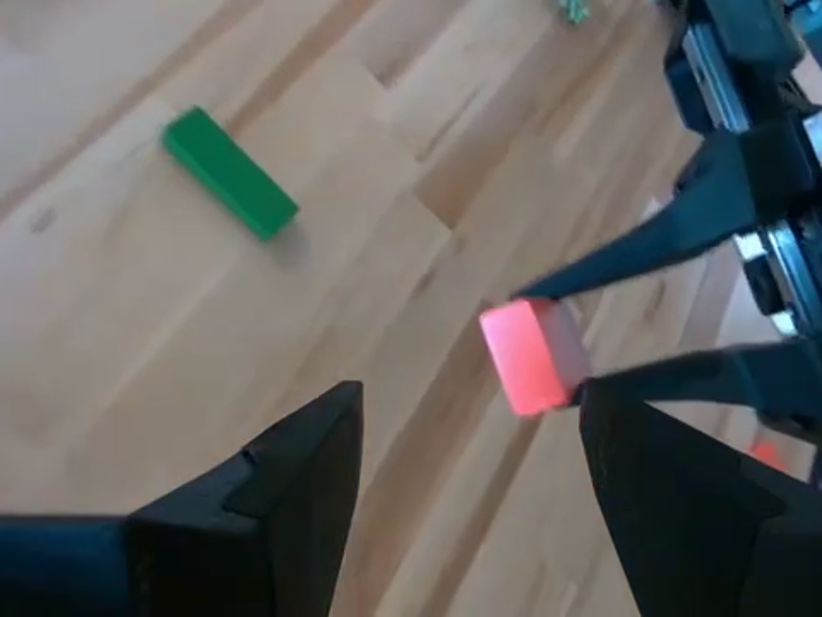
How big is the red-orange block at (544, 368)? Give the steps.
Physical size ~ 3.0 cm
Opposite edges: (520, 301), (558, 407)
Size in the image = sqrt((558 - 520)**2 + (407 - 301)**2) = 113 px
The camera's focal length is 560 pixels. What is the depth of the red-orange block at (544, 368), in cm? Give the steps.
Depth = focal length * physical size / size in the image = 560 * 3.0 / 113 = 14.9 cm
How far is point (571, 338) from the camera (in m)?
0.165
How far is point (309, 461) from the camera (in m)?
0.071
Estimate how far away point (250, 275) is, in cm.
30.3
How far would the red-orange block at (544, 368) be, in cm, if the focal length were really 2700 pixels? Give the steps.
Depth = focal length * physical size / size in the image = 2700 * 3.0 / 113 = 71.7 cm
